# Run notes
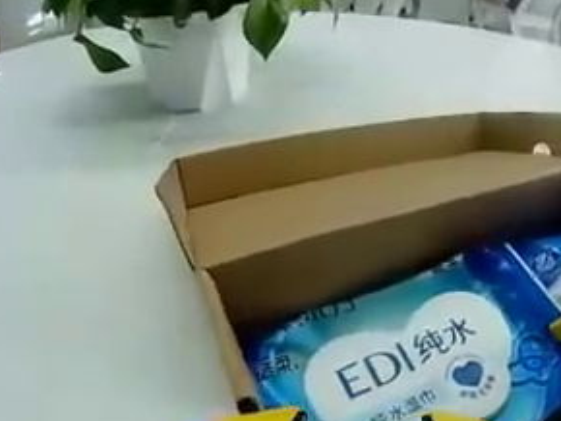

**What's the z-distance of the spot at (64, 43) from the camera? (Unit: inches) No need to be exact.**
35 inches

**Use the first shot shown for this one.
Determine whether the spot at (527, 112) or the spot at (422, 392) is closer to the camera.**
the spot at (422, 392)

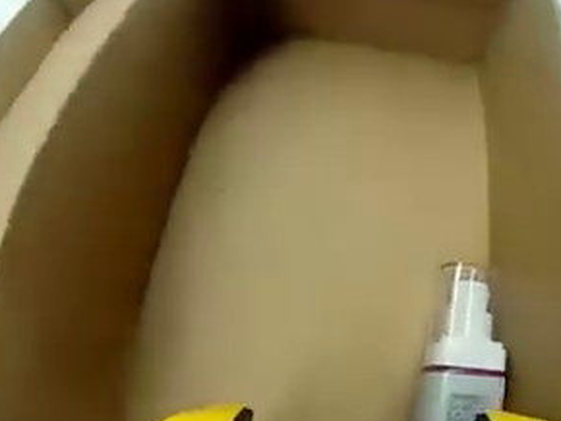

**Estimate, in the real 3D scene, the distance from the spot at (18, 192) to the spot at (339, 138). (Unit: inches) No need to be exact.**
6 inches

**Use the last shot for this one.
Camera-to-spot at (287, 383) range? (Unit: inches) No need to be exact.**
6 inches

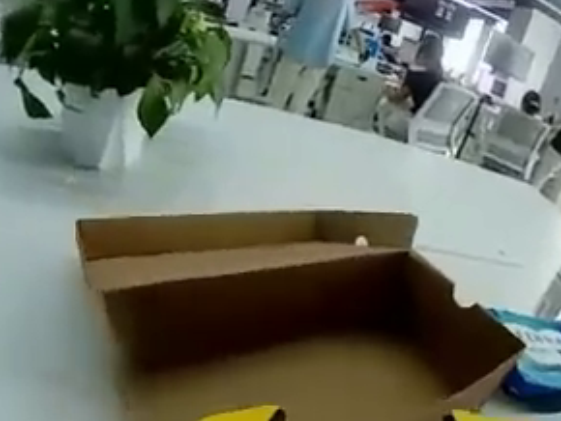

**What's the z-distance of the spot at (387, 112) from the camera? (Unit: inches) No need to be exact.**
115 inches

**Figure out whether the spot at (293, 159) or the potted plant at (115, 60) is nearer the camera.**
the potted plant at (115, 60)

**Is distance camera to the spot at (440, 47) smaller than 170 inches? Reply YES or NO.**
YES

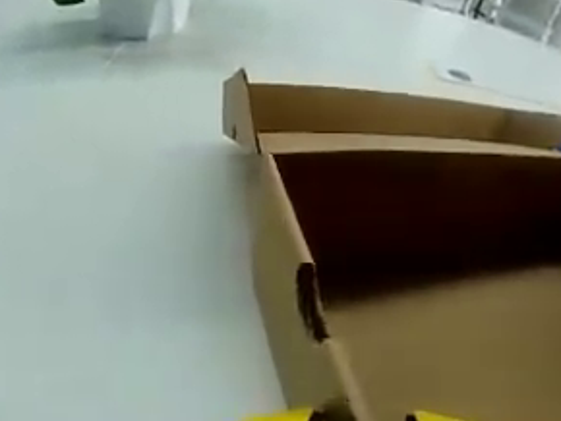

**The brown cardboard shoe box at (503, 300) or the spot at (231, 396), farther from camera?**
the brown cardboard shoe box at (503, 300)

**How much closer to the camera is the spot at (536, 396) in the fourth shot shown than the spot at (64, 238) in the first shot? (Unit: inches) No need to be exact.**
6 inches

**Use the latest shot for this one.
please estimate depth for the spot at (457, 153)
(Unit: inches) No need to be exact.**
8 inches

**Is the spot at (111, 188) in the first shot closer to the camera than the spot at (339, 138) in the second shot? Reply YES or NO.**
NO

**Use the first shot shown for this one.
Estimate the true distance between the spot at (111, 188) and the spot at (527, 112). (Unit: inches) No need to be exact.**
16 inches

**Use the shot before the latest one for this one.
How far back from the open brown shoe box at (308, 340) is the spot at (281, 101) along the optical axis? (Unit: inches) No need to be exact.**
98 inches

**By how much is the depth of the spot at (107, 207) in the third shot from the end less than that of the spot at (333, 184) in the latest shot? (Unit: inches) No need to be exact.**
2 inches

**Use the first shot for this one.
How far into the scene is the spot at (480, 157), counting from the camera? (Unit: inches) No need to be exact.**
13 inches

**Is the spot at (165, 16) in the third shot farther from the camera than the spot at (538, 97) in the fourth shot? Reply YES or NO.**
NO

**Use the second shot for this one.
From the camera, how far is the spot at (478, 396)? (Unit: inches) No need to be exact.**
4 inches

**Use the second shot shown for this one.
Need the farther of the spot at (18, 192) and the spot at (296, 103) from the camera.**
the spot at (296, 103)

